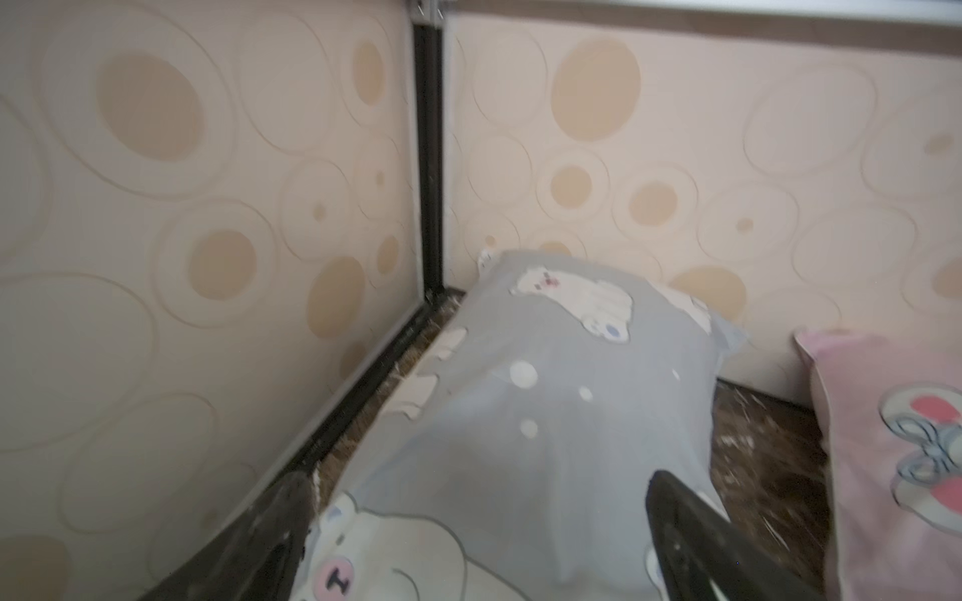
1. how far ahead of the gripper tips is the grey pillowcase @ <547, 416> along its axis
about 114 millimetres
2. How far is the grey pillowcase @ <547, 416> displaced sideways from the gripper fingers?
49 millimetres to the right
